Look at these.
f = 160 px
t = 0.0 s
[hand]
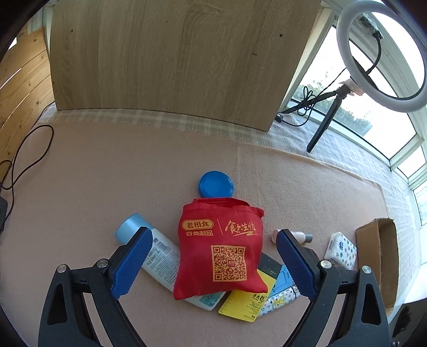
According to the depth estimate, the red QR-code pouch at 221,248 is 14.3cm from the camera.
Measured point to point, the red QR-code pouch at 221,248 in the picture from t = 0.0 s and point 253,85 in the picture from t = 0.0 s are 27.5cm apart.
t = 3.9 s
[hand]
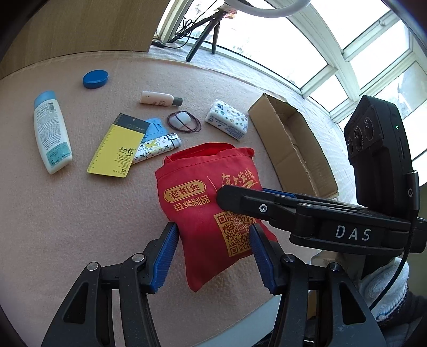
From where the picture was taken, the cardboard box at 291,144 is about 27.2cm away.
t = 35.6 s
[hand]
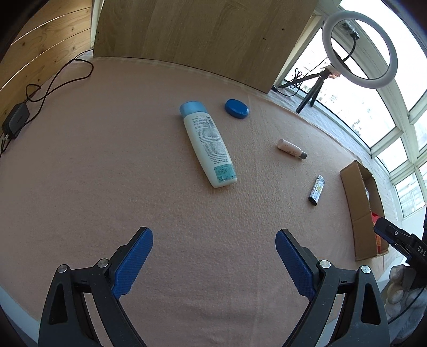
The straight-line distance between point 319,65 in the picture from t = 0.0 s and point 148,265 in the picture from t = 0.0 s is 55.5cm.
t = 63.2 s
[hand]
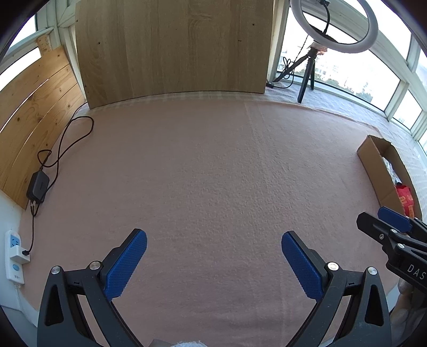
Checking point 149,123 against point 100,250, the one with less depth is point 100,250.
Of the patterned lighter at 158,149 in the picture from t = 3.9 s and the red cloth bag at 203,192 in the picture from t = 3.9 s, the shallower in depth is the red cloth bag.
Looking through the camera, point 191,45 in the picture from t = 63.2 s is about 30.2cm away.
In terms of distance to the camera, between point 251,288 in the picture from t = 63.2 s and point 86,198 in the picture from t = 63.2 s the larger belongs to point 86,198 in the picture from t = 63.2 s.
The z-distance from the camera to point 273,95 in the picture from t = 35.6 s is 43.3cm.
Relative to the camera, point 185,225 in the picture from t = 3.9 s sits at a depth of 11.1cm.
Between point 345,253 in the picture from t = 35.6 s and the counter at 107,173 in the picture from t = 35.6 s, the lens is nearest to the counter at 107,173 in the picture from t = 35.6 s.
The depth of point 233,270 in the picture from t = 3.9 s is 18.9cm.
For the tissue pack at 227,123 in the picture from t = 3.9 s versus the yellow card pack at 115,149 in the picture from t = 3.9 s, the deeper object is the tissue pack.
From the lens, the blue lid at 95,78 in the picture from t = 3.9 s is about 18.6cm away.
